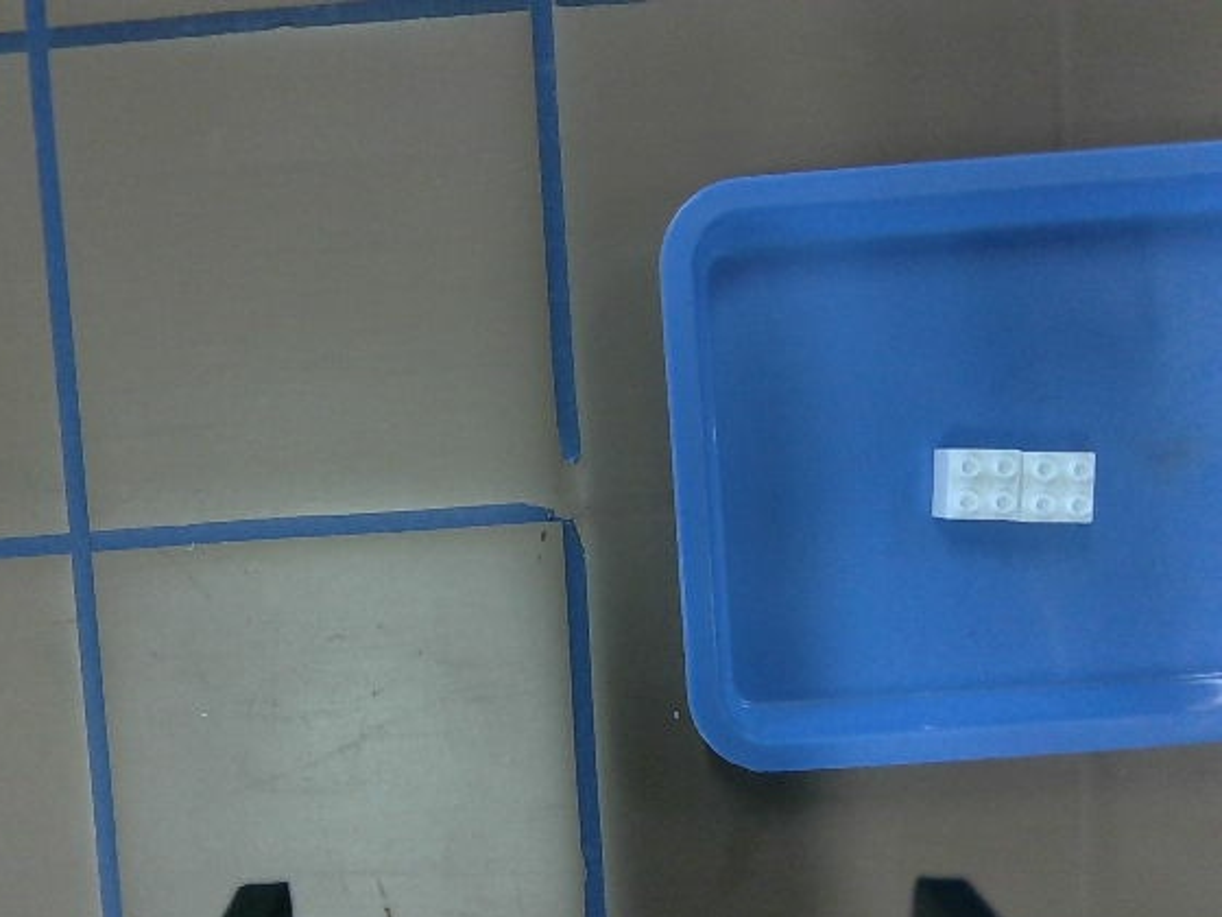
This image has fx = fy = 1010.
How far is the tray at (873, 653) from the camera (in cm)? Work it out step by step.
True size ≈ 26.6 cm
Opposite edges: (937, 162), (976, 759)
Apparent size = sqrt((976 - 937)^2 + (759 - 162)^2) = 598 px
Distance = focal length * true size / apparent size = 1010 * 26.6 / 598 = 44.9 cm
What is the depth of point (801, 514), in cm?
48.5
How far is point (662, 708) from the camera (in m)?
0.494
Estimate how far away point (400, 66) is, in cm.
47.9
